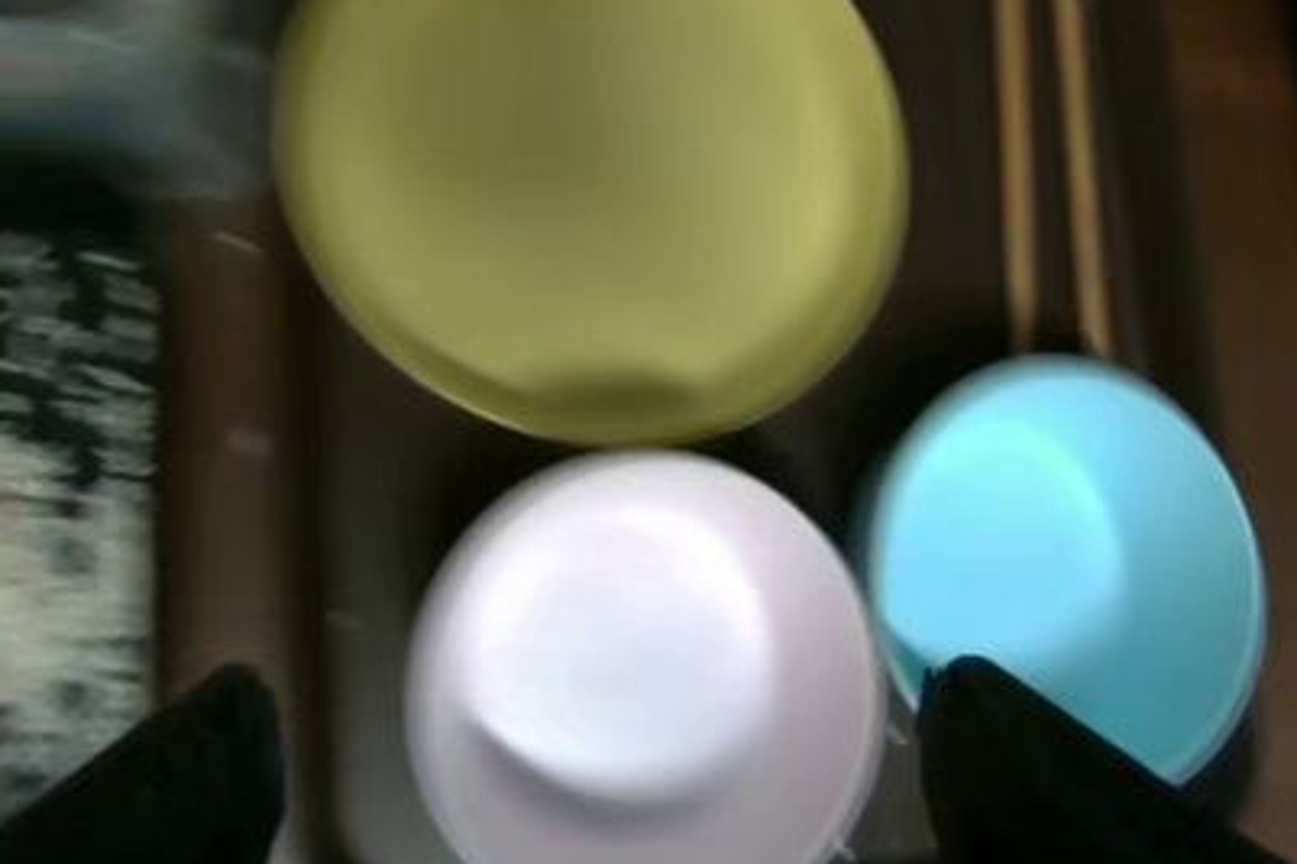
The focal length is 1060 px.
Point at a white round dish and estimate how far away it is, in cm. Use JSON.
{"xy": [645, 687], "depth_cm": 30.7}
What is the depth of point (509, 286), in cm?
31.8
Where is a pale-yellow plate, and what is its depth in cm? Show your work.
Position in the image: (590, 127)
Opposite edges: (279, 144), (900, 144)
Size in the image = 900 − 279 = 621 px
Actual size ≈ 18.9 cm
Depth = focal length × actual size / size in the image = 1060 × 18.9 / 621 = 32.3 cm
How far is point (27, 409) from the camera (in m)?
0.289
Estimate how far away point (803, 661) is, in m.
0.298
